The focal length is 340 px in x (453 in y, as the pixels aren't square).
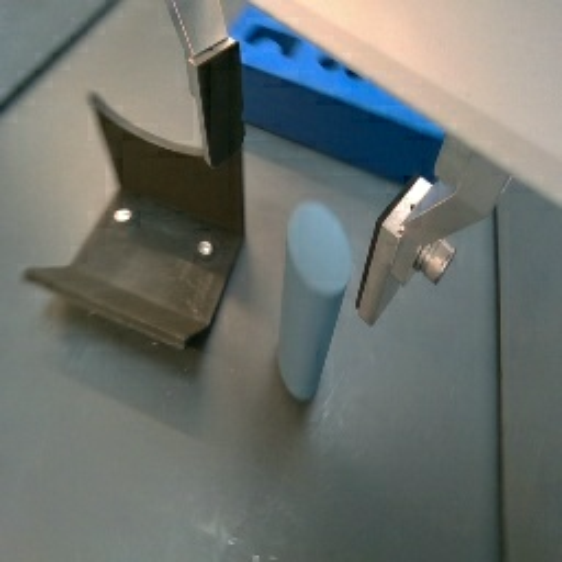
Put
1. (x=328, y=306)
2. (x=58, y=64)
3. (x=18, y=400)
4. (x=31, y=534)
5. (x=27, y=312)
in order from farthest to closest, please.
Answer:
(x=58, y=64), (x=27, y=312), (x=18, y=400), (x=31, y=534), (x=328, y=306)

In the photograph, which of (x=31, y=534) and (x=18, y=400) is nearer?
(x=31, y=534)

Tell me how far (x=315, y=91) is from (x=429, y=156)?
0.110 metres

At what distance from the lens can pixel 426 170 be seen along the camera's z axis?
0.307 meters

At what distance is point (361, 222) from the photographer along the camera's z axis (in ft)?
1.002

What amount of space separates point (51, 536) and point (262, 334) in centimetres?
15.4

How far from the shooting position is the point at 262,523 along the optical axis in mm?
200

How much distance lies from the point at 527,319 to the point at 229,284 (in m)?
0.221

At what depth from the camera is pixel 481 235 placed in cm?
30.4

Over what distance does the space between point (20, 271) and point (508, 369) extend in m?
0.370

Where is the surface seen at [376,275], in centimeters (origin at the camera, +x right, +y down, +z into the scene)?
(3.7, -0.1, 12.3)

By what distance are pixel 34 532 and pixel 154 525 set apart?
0.221 feet

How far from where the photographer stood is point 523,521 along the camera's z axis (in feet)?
0.636

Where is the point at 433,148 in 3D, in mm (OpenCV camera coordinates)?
(137, -86, 293)

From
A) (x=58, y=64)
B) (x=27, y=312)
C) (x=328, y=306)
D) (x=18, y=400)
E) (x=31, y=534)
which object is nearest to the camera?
(x=328, y=306)

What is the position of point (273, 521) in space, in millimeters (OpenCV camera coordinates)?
(-1, 106, 201)

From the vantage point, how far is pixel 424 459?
219 mm

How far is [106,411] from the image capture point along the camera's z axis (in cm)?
22.4

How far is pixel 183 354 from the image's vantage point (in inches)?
9.61

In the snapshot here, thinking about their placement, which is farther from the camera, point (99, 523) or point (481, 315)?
point (481, 315)

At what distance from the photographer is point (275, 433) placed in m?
0.223

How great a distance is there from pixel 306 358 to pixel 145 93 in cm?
30.6

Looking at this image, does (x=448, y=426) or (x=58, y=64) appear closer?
(x=448, y=426)
